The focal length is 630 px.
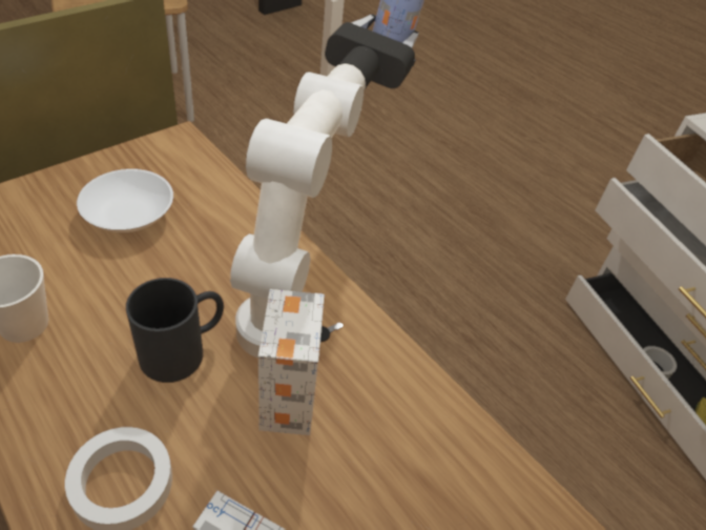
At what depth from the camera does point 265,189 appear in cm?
68.4

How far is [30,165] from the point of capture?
42.55 inches

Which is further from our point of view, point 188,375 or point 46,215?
point 46,215

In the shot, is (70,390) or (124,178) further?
(124,178)

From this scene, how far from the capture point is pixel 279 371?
0.643m

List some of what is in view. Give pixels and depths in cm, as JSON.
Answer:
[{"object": "bowl", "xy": [125, 200], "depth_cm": 97.6}, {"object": "box", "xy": [289, 361], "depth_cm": 62.9}, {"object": "mug", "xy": [174, 343], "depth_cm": 71.1}]

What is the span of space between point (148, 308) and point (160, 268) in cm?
13.8

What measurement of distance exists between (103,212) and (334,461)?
52.9 cm

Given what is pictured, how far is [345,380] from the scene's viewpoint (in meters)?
0.792

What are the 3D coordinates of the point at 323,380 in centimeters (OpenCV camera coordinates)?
(-3.8, 14.4, 78.8)

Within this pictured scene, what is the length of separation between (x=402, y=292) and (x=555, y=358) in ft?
1.532

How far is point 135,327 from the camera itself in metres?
0.695

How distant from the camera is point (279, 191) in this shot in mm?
675

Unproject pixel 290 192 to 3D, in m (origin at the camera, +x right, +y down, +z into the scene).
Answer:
(-0.068, -0.078, 0.676)

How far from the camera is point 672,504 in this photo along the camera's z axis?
5.044 feet

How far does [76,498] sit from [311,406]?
258mm

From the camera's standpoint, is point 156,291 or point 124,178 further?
point 124,178

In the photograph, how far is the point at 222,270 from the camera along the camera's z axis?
0.899 metres
